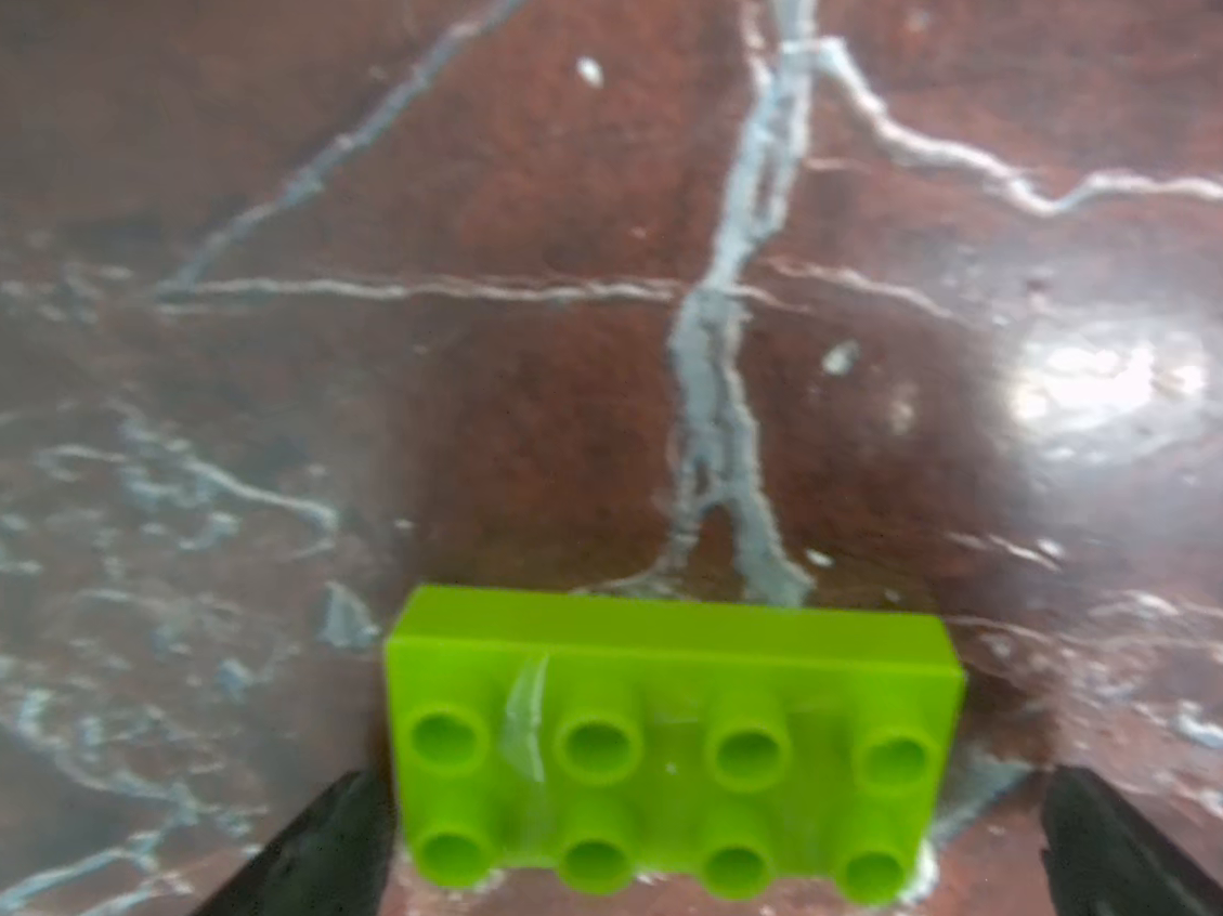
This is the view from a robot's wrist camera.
Set the gripper width for the lime green lego brick: how wide is it? (Unit: m) No need to be exact. Just the number.
0.03

What would the lime green lego brick measure tip to tip? (Unit: m) No need to be exact. Just the number.
0.06

What is the depth value of the lime green lego brick? (Unit: m) No need to be exact. Just the number.
0.08

